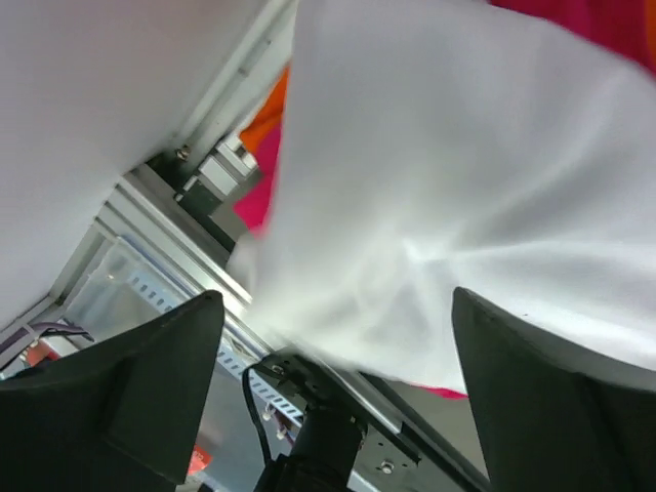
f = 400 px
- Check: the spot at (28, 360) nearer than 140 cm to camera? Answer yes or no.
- yes
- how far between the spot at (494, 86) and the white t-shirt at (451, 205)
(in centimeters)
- My estimate is 5.0 cm.
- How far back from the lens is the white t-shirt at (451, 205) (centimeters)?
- It's roughly 17.3 cm from the lens.
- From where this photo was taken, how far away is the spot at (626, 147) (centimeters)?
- Looks like 14.0 cm.
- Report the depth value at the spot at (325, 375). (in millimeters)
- The depth is 400 mm.
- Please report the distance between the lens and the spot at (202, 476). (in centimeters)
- It's 65.5 cm away.
